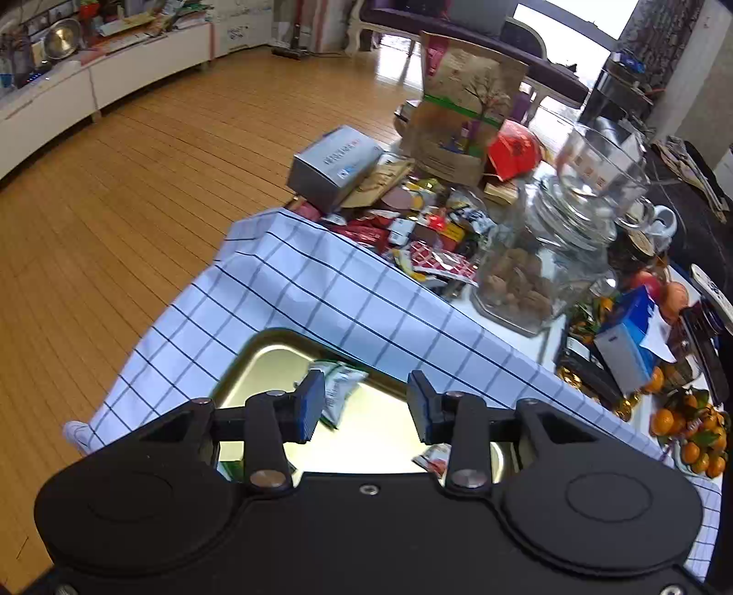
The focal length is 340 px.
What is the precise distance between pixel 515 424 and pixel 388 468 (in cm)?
25.4

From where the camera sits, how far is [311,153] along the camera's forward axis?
410 mm

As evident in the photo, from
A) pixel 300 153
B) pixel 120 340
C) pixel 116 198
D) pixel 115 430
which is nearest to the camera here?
pixel 115 430

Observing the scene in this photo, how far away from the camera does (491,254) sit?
1.338ft

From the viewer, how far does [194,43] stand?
1.229 metres

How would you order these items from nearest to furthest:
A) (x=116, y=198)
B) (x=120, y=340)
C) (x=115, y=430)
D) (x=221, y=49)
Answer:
1. (x=115, y=430)
2. (x=120, y=340)
3. (x=116, y=198)
4. (x=221, y=49)

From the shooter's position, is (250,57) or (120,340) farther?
(250,57)

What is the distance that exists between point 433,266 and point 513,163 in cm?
30.4

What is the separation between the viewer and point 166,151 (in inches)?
38.27

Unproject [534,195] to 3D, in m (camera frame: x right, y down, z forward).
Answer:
(0.185, -0.116, 0.341)

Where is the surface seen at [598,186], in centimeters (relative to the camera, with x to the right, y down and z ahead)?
(22.2, -10.9, 26.5)

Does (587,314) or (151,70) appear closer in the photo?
(587,314)

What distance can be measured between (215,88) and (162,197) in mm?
872

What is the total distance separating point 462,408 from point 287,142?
3.974 ft

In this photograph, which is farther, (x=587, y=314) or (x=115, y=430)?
(x=587, y=314)

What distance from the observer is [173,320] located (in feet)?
1.117

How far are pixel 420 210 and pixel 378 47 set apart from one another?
2.477 metres

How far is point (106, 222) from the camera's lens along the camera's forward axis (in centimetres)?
75.4

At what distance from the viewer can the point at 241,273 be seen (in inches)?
14.37

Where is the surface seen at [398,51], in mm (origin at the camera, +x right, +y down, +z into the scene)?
(226, -1941, 2172)

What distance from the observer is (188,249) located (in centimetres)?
76.6

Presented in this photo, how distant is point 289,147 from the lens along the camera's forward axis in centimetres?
108.8

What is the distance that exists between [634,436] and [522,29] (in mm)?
2531
